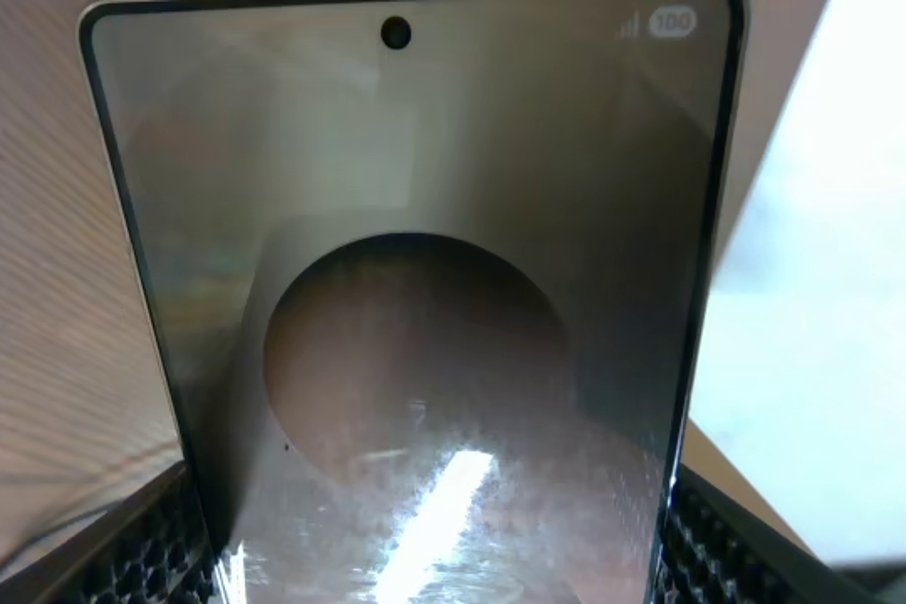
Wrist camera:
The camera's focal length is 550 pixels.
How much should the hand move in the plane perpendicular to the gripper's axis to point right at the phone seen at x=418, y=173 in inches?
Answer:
Left 0.1 inches, up 2.2 inches
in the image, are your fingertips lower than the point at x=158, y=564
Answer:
No
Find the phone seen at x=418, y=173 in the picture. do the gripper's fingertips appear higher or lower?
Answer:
Lower
